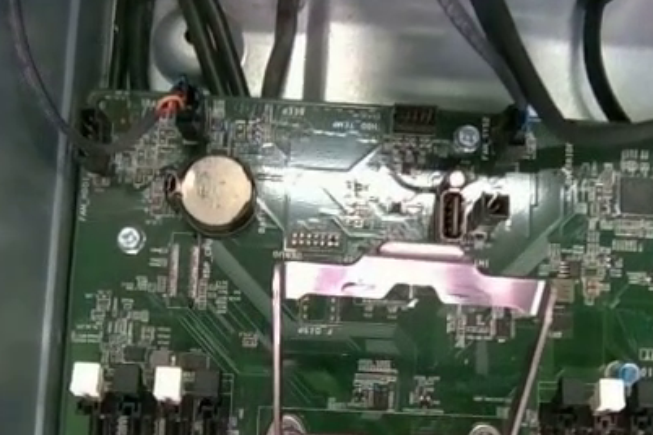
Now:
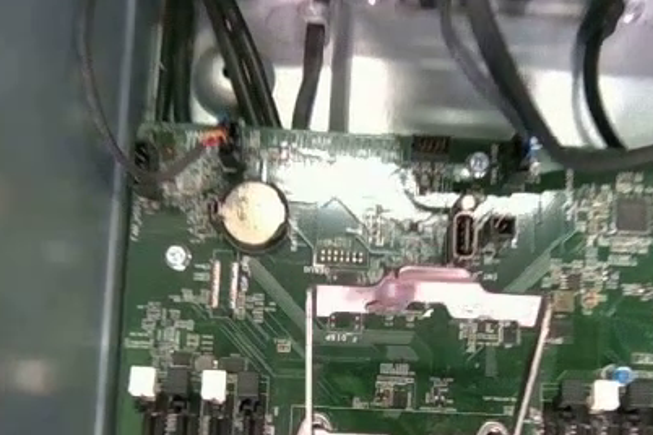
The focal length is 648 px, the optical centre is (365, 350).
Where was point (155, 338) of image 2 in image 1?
[104, 331]
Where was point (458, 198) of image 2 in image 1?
[446, 175]
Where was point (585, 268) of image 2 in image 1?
[586, 254]
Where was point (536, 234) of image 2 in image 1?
[532, 216]
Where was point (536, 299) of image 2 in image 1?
[538, 283]
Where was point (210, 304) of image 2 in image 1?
[167, 293]
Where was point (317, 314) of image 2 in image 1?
[286, 296]
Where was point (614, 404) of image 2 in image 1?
[620, 405]
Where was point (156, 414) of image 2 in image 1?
[104, 417]
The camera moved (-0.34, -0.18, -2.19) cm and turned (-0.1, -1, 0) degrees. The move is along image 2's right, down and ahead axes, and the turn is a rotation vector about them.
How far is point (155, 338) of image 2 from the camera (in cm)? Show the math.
In image 1: (104, 331)
Lens distortion: small
Without the rotation = (104, 331) rotated by (0.1, 1, 0) degrees = (117, 330)
Shift in x = 117 − 155 = -38 px
Pixels from centre = 117 − 365 = -248 px
Depth = (focal length × move right − pixels from centre × move ahead) / shift = (648 × (-0.34) − (-248) × (-2.19)) / (-38) = (-220.32 − 543.12) / (-38) = -763.44 / (-38) = 20.1 cm
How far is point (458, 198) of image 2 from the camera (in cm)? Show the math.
In image 1: (446, 175)
Lens distortion: small
Without the rotation = (446, 175) rotated by (0.1, 1, 0) degrees = (458, 173)
Shift in y = 173 − 198 = -25 px
Pixels from centre = 173 − 350 = -177 px
Depth = (focal length × move down − pixels from centre × move ahead) / shift = (648 × (-0.18) − (-177) × (-2.19)) / (-25) = (-116.64 − 387.63) / (-25) = -504.27 / (-25) = 20.2 cm
